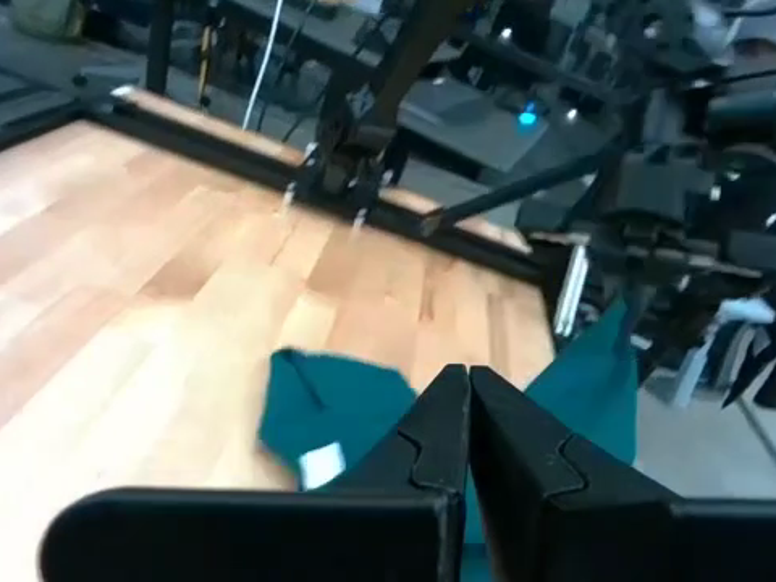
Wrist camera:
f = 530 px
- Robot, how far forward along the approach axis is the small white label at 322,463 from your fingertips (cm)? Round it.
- Approx. 26 cm
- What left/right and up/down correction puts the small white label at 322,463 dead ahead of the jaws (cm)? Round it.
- Left: 9 cm and down: 22 cm
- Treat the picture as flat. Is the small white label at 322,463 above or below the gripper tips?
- Below
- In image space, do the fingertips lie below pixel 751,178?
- Yes
